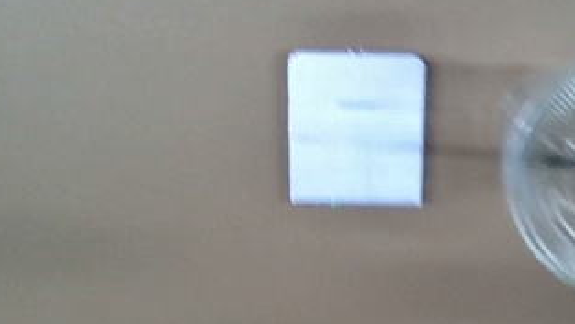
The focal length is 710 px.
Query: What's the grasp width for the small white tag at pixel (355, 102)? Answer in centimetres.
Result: In reality, the small white tag at pixel (355, 102) is 7.4 centimetres wide.
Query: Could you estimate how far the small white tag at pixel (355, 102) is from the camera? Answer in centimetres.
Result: Looking through the camera, the small white tag at pixel (355, 102) is about 39.0 centimetres away.
